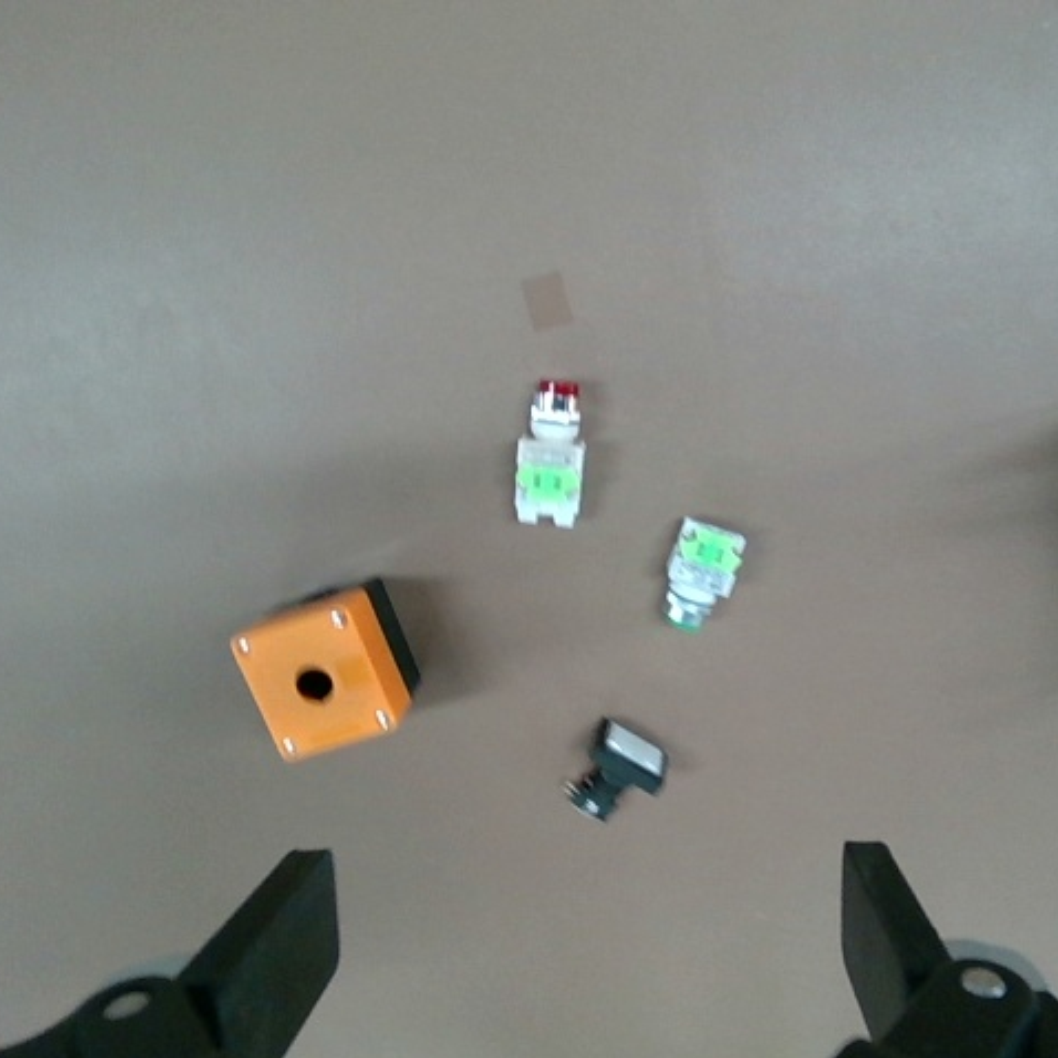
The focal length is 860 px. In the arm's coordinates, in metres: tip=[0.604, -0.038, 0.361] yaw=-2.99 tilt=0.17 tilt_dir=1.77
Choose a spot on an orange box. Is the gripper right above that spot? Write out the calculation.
Orange box: at (328, 669)
Where the gripper would land: (626, 489)
Gap right in the picture ≈ -0.167 m
Gap up in the picture ≈ -0.086 m
Picture right, in the arm's axes = (cos(yaw), sin(yaw)) = (cos(-2.99), sin(-2.99)) = (-0.989, -0.151)
Picture up, in the arm's axes = (-sin(yaw), cos(yaw)) = (0.151, -0.989)
Move = gap right × picture right + gap up × picture up = -0.167 × (-0.989, -0.151) + (-0.086) × (0.151, -0.989) = (0.152, 0.110) m
Goal = tip + move = (0.604, -0.038) + (0.152, 0.110) = (0.756, 0.072) m
Length of the move = √(0.152² + 0.110²) = 0.188 m
Lined up (within 0.02 m)? 0.188 ≥ 0.02, so no
